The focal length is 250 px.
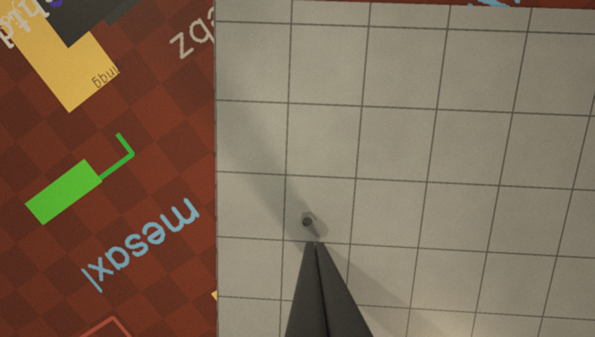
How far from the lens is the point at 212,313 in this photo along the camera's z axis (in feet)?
0.574

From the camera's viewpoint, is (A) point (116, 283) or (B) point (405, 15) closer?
(B) point (405, 15)

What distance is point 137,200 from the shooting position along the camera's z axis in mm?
163

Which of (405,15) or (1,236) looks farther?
(1,236)

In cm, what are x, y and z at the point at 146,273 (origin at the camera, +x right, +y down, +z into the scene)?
(-10.1, 7.1, 17.1)

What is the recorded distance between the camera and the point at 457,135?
148 mm

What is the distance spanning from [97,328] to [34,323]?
0.151ft

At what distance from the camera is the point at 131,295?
0.175 metres

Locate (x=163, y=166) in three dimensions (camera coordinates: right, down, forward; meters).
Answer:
(-0.084, -0.001, 0.158)

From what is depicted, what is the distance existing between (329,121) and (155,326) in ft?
0.604

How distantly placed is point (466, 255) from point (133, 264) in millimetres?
217

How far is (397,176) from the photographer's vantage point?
0.154 metres

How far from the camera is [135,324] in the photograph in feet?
0.585

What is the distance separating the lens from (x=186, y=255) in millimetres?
168

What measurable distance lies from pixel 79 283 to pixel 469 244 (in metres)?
0.260

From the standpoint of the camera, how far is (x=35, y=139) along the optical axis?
158 mm
